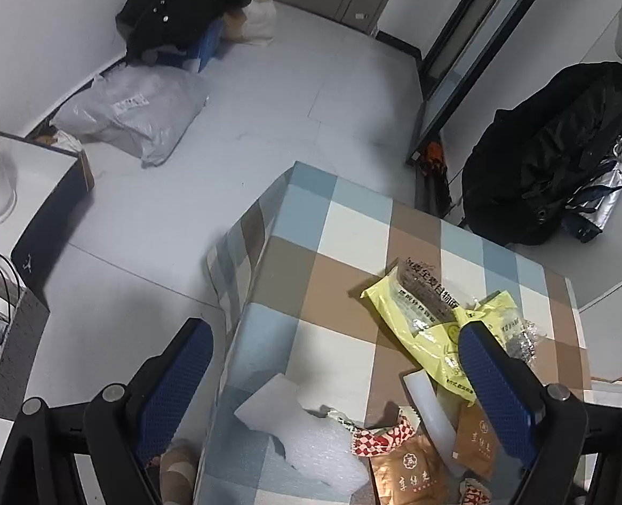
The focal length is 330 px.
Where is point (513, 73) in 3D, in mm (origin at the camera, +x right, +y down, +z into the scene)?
(618, -549, 758)

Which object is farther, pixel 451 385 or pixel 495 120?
pixel 495 120

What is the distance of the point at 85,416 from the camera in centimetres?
6.0

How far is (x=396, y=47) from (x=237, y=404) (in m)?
2.428

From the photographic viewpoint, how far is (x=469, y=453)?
7.75 inches

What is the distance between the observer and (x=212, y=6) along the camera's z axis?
29.76 inches

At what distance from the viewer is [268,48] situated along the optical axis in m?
1.315

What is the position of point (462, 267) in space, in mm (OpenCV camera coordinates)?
(158, 17, 319)

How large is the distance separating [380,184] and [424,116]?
547mm

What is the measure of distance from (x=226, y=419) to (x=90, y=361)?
1.611ft

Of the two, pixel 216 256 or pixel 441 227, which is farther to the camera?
pixel 216 256

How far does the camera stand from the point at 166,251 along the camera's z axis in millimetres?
665

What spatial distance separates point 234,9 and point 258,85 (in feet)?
1.033

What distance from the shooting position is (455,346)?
24.6 cm

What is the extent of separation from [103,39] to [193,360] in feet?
3.584

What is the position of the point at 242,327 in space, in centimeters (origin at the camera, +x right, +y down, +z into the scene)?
(-4.7, 5.1, 21.8)

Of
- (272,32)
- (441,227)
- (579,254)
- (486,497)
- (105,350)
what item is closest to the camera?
(486,497)

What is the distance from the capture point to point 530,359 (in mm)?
264

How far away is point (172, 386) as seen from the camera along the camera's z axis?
0.080 m

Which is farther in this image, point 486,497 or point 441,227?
point 441,227

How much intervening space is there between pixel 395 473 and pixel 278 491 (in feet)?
0.269

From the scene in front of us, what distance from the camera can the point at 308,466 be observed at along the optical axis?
0.527 feet

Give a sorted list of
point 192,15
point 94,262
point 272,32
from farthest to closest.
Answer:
point 272,32 → point 192,15 → point 94,262
